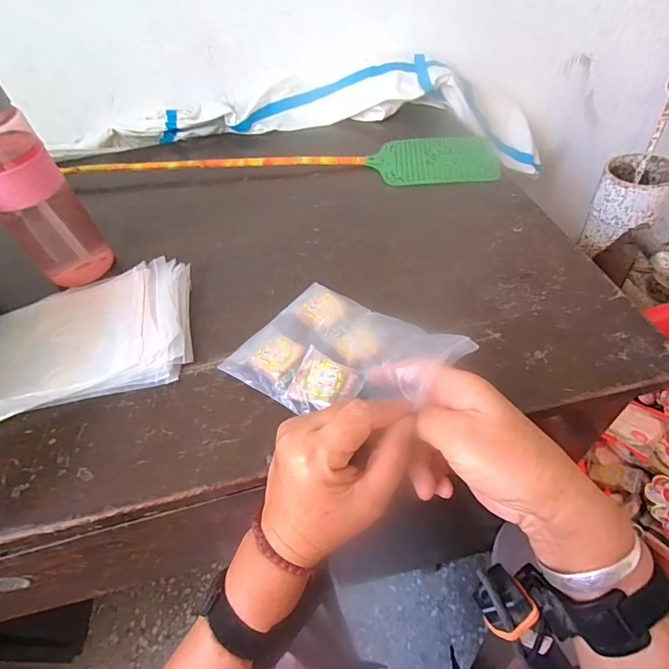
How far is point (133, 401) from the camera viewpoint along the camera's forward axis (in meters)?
0.369

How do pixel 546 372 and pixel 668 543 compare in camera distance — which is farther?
pixel 668 543

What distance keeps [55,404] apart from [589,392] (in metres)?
0.458

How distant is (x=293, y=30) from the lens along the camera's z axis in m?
0.649

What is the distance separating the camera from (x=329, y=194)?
0.559 metres

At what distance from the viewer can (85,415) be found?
0.362 m

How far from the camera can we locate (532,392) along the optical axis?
33.1 cm

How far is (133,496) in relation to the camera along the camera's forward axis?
0.302 m

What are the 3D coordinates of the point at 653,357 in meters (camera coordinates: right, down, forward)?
(0.272, 0.020, 0.341)

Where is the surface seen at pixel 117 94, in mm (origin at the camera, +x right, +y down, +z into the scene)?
(-345, -380, 675)

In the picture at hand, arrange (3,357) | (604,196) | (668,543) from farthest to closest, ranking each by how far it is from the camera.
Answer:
(604,196) > (668,543) > (3,357)

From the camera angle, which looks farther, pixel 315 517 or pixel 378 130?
pixel 378 130

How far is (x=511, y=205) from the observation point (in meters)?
0.497

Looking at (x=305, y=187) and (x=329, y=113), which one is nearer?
(x=305, y=187)

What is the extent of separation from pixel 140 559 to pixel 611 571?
0.365 meters

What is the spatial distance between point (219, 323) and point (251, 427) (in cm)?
13.4

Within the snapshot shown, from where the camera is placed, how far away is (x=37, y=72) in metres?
0.635

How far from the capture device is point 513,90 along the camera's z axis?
0.769 metres

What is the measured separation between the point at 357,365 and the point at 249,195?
13.79 inches

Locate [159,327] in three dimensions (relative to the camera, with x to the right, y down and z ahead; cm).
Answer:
(-16.6, -0.6, 39.6)

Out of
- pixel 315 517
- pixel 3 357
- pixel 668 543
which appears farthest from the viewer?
pixel 668 543

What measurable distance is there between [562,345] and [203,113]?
2.162 ft

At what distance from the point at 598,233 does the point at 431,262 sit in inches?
18.28
